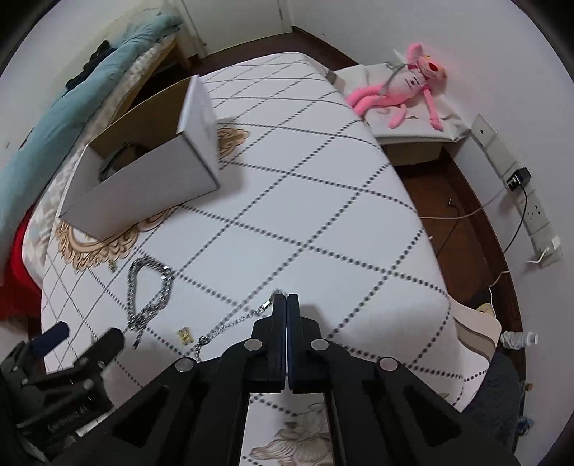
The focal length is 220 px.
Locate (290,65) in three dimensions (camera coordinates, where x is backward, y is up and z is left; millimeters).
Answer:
(-259, 275, -7)

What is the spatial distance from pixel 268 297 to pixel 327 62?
1471mm

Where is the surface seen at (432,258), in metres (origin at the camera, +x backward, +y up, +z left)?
(-0.133, -0.011, -0.106)

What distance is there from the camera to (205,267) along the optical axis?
16.1cm

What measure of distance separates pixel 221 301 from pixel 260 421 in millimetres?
92

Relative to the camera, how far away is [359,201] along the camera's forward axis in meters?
0.16

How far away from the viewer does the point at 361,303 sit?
5.24 inches

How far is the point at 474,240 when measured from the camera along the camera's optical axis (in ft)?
1.68

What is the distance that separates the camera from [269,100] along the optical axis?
226 millimetres

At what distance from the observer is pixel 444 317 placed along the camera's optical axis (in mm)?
117

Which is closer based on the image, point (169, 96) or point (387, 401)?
point (387, 401)

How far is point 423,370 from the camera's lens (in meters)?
0.11

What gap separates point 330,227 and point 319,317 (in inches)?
2.47

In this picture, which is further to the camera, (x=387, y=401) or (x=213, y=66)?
(x=213, y=66)

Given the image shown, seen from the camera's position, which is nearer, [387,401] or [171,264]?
[387,401]

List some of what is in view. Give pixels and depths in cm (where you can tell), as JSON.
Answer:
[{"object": "thin silver chain", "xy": [233, 324]}, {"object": "thick silver chain", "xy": [149, 292]}, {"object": "pink plush toy", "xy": [405, 84], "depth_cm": 45.6}, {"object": "power strip", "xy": [517, 190]}, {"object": "table", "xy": [323, 201], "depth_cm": 16.3}]

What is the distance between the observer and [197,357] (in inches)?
5.38

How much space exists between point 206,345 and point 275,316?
0.08 m
